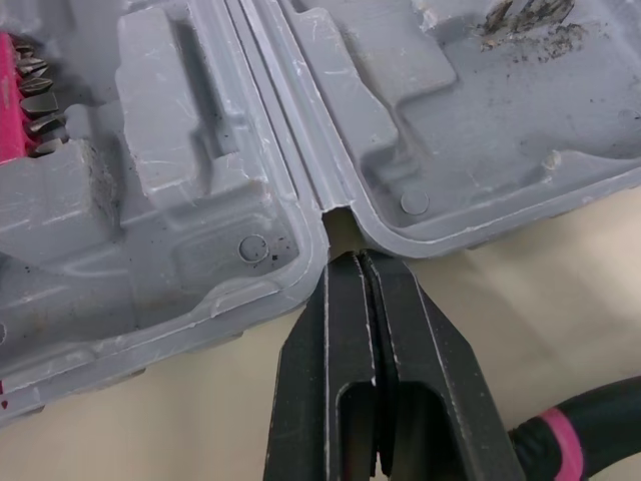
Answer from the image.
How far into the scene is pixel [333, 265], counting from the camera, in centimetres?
8

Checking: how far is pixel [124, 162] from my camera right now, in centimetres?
12

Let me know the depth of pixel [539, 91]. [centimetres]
12

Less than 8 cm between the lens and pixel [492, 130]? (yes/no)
no

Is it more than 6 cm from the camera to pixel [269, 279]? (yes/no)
yes

